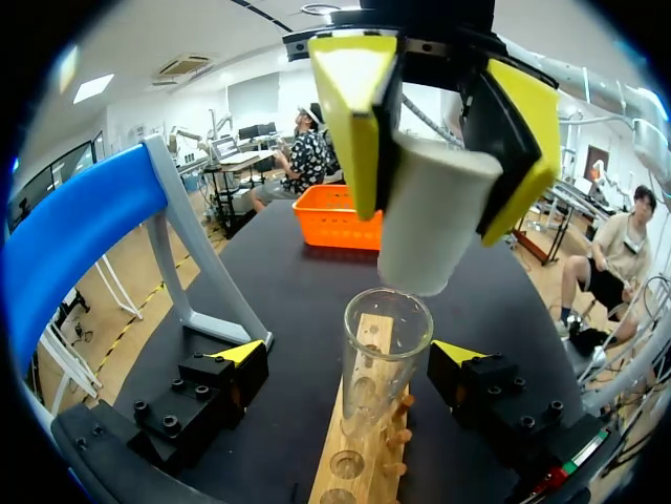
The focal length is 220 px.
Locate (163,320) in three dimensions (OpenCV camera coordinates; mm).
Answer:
(-321, 102, 282)

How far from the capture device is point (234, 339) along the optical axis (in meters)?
0.26

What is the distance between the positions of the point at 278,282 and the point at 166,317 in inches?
8.87

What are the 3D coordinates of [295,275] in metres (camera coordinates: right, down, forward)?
(-0.090, 0.023, 0.384)

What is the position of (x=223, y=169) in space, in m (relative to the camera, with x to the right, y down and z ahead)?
(-1.010, -0.767, 1.519)

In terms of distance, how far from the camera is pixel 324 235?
0.44 m

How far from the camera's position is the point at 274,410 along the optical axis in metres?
0.20

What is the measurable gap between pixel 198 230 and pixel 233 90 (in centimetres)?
650.5

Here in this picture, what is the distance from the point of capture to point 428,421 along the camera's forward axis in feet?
0.60

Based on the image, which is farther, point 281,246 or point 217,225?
point 217,225

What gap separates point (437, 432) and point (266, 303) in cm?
29.4

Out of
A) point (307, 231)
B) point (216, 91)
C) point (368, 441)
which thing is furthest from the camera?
point (216, 91)

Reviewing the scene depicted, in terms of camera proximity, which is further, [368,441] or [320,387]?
[320,387]

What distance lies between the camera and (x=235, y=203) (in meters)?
2.25

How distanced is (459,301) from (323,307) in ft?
0.71

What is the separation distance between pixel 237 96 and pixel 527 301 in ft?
21.69

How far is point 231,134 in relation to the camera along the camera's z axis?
2346 millimetres

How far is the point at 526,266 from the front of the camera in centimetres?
162.4

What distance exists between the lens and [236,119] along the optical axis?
176.75 inches

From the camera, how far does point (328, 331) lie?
29.0cm

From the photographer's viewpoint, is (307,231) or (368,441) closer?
(368,441)

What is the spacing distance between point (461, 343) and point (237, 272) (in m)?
0.40

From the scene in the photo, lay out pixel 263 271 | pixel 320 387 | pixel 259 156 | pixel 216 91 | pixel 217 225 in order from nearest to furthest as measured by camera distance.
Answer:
pixel 320 387 → pixel 263 271 → pixel 259 156 → pixel 217 225 → pixel 216 91
